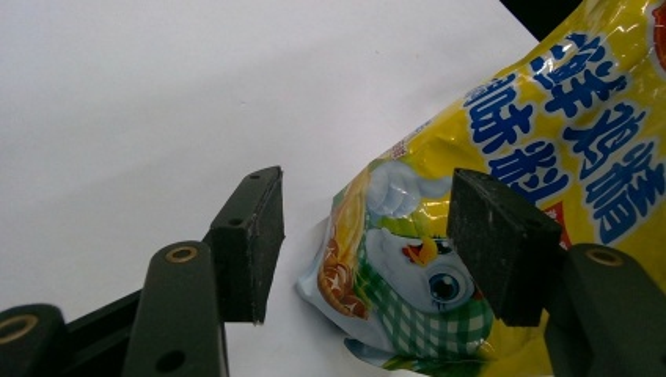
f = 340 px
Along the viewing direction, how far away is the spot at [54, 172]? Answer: 15.9 cm.
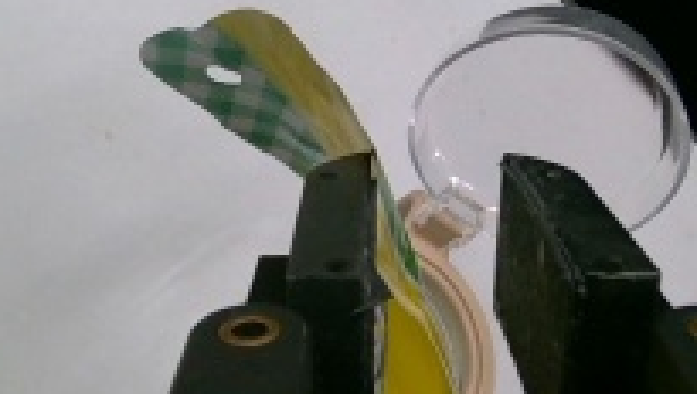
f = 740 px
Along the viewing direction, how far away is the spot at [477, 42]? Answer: 19.6 cm.
